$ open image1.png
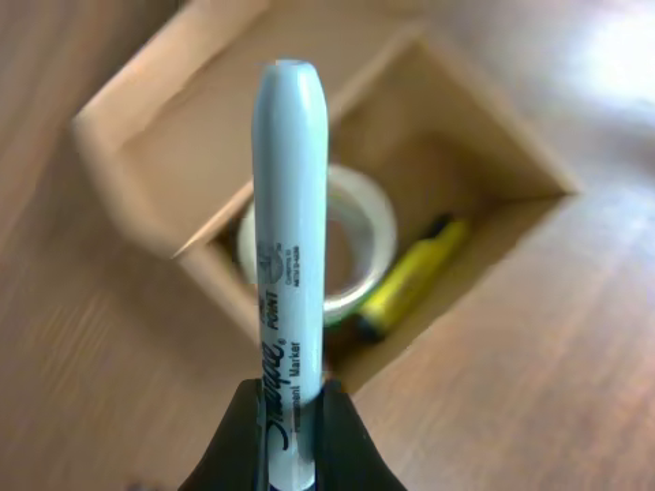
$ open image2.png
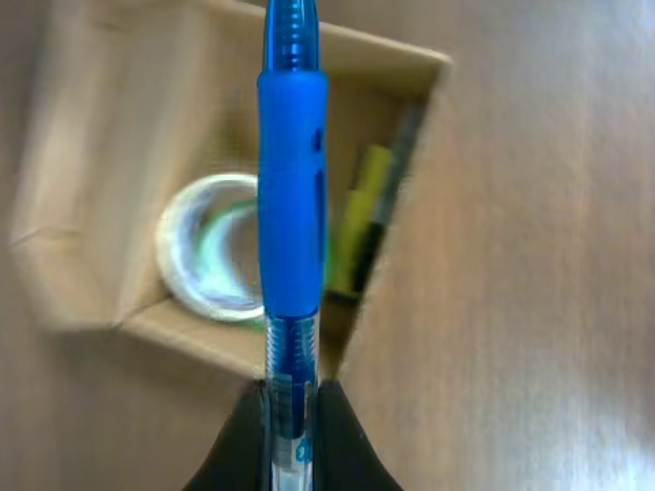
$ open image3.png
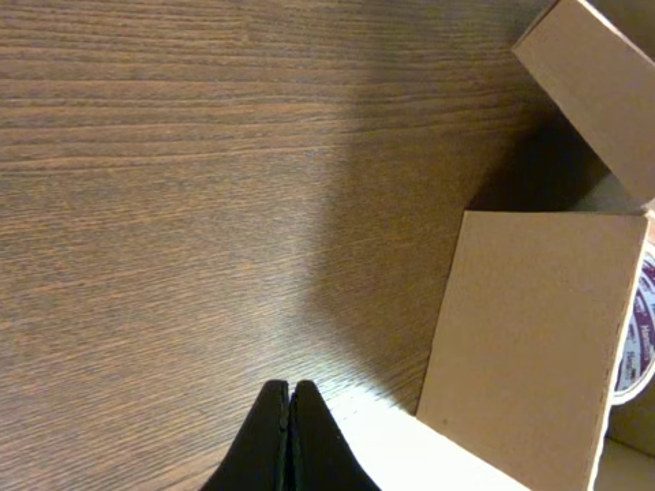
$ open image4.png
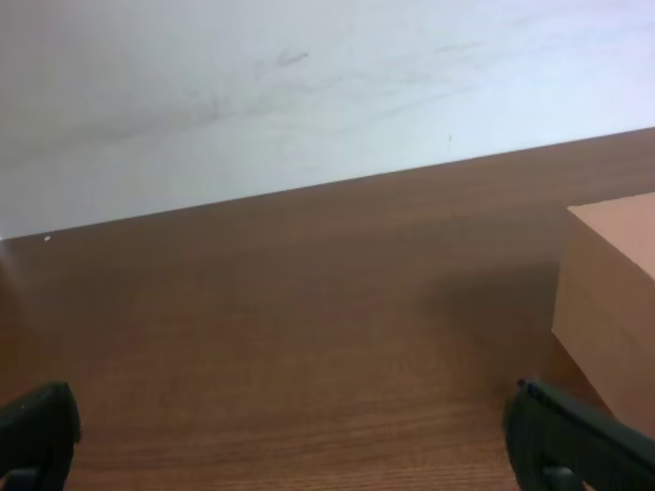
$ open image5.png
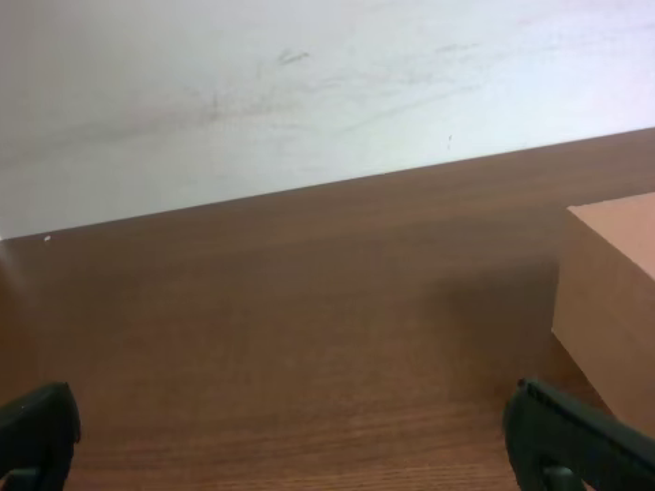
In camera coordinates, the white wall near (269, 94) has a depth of 55.3 cm.
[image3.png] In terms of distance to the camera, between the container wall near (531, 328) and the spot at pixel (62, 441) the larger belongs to the container wall near (531, 328).
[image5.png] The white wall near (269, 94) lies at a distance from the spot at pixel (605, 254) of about 42.8 cm.
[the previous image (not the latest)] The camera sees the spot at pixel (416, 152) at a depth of 60.3 cm.
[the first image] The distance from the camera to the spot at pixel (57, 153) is 34.0 cm.
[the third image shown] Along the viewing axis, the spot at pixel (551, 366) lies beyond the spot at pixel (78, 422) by 4.9 cm.
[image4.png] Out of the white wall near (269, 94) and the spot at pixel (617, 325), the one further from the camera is the white wall near (269, 94).
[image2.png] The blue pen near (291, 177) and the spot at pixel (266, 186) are 0.5 cm apart.
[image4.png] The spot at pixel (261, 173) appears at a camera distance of 61.1 cm.
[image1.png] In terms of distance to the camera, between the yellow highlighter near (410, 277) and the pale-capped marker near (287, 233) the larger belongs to the yellow highlighter.
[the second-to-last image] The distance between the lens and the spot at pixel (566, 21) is 52.1 cm.
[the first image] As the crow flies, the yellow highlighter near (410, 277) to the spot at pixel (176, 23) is 24.9 cm.
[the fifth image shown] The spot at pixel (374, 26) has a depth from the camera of 51.5 cm.
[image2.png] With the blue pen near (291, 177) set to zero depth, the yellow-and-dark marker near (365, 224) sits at 26.0 cm.
